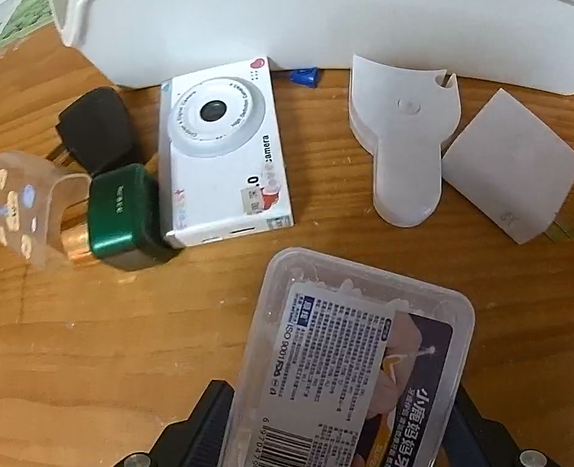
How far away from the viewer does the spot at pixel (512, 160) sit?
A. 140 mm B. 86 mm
A.
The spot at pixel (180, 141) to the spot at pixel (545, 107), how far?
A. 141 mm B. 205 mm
B.
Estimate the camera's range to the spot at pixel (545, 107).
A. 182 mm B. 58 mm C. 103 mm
A.
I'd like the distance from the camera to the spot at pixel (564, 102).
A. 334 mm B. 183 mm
B.
